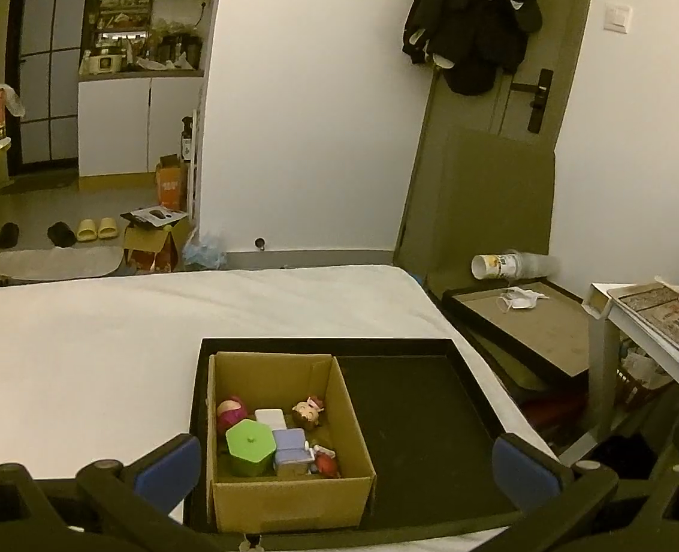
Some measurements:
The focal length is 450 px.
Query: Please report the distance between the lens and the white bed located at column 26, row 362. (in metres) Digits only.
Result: 0.575
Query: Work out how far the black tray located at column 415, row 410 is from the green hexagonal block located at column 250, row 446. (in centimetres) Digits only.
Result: 26.7
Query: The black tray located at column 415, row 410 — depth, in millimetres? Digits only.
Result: 618
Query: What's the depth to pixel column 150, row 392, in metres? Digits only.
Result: 0.575
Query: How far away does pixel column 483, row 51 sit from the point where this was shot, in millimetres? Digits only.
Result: 1307
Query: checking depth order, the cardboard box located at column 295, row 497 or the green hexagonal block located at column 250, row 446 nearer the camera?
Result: cardboard box
